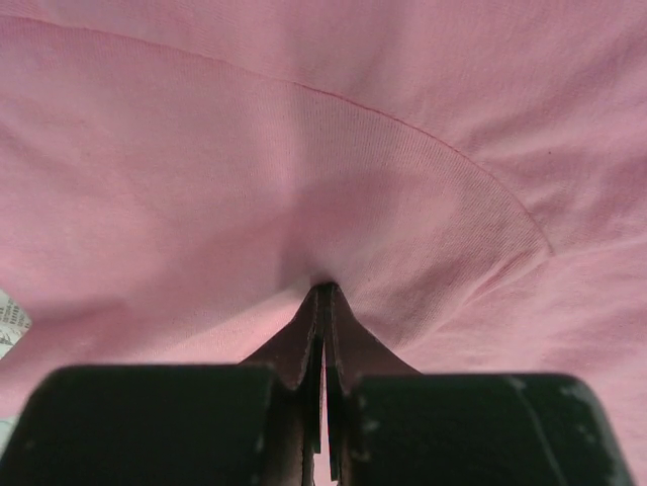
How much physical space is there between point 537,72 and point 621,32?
0.019 meters

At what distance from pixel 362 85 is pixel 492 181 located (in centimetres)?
4.7

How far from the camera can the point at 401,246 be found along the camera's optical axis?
129mm

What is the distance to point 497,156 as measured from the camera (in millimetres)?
110

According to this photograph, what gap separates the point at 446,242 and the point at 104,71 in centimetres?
11.0

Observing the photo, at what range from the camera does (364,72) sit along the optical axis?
101 mm

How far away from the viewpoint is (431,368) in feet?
0.540

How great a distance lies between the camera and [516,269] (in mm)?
128

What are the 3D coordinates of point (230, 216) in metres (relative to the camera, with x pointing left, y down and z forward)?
(0.032, -0.009, 0.130)

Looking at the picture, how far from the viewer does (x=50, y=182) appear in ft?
0.408

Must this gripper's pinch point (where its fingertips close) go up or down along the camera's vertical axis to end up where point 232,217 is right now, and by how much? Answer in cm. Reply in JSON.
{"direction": "up", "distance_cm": 2.8}

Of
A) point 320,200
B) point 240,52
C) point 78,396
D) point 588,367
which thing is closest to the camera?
point 78,396

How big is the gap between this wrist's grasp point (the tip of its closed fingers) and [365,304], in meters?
0.016

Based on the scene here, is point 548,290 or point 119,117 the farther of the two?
point 548,290

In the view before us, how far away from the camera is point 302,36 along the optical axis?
97mm

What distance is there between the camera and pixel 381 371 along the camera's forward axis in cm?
7.4

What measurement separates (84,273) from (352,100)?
116 mm

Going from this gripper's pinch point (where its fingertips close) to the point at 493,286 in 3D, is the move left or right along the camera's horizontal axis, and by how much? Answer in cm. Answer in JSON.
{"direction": "right", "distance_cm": 5.9}

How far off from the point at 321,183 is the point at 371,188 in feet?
0.049

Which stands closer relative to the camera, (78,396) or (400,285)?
(78,396)

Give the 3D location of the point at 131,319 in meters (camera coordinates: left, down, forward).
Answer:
(0.080, 0.030, 0.159)

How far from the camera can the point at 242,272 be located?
5.58 inches

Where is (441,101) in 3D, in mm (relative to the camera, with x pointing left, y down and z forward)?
(-29, -37, 103)

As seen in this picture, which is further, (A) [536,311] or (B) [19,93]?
(A) [536,311]

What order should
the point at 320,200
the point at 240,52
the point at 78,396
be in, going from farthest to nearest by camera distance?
the point at 320,200 → the point at 240,52 → the point at 78,396

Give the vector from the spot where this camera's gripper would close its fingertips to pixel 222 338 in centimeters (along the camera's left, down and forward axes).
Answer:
(4.1, 1.9, 1.1)
